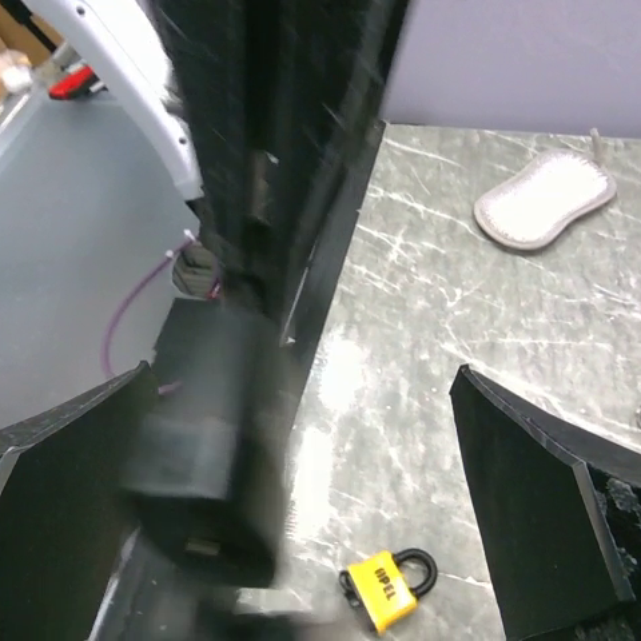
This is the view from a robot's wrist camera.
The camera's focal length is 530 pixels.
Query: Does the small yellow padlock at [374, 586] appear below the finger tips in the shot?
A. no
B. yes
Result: B
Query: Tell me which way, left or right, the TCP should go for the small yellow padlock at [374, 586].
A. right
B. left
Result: A
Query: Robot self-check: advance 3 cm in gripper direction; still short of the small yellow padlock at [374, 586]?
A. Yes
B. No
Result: B
